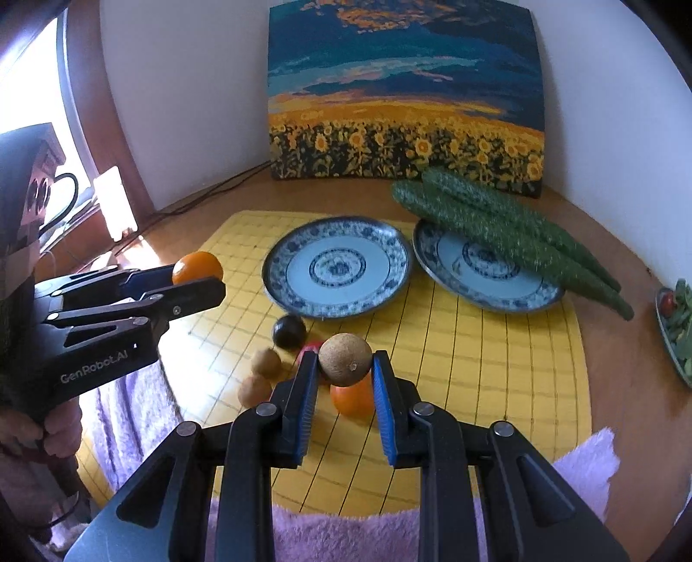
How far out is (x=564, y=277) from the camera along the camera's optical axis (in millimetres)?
178

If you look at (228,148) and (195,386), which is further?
(228,148)

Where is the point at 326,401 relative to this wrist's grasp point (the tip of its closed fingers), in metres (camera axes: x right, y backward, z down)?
(-0.015, -0.047, 0.043)

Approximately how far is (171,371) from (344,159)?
0.40 meters

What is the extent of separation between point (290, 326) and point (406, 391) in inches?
4.88

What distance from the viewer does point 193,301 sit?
130mm

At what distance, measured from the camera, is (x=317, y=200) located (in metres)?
0.38

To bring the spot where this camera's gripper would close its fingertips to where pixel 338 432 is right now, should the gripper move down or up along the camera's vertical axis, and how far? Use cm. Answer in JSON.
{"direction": "down", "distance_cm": 5.9}

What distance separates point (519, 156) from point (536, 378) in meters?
0.36

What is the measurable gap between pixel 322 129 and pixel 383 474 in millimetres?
472

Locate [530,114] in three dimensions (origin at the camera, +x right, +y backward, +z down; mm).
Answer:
(304, -286, -290)

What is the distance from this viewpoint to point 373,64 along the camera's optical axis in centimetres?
31.7

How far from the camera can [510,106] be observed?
0.961ft

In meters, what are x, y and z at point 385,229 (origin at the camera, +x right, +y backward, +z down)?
(0.042, -0.283, -0.066)

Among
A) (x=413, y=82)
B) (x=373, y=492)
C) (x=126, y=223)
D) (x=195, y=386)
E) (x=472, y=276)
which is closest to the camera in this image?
(x=373, y=492)

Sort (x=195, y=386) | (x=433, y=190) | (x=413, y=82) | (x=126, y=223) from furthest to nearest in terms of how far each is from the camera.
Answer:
(x=126, y=223)
(x=413, y=82)
(x=433, y=190)
(x=195, y=386)

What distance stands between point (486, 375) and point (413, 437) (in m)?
0.14

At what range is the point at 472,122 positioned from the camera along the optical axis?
1.077ft

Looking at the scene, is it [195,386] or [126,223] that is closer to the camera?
[195,386]

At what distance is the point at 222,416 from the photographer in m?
0.17

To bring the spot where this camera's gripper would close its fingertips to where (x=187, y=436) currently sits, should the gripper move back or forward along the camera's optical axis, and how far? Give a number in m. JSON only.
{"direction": "back", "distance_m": 0.074}

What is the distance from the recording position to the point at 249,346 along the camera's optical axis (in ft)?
0.70

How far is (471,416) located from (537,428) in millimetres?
57

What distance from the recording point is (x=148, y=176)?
0.42 m

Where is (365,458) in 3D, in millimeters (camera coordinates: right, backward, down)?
(12, -146, 108)

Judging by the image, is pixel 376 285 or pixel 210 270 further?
pixel 376 285

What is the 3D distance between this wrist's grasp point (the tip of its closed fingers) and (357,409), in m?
0.04
